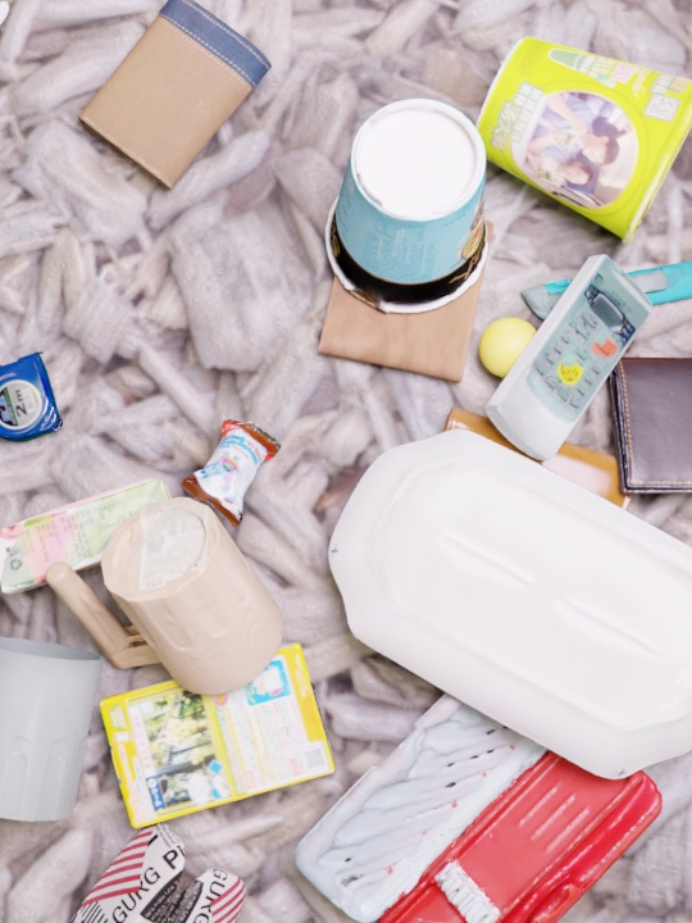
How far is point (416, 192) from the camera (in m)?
0.688
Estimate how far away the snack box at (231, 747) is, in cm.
77.9
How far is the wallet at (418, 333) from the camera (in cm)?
80.5
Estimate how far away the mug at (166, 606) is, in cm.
74.5
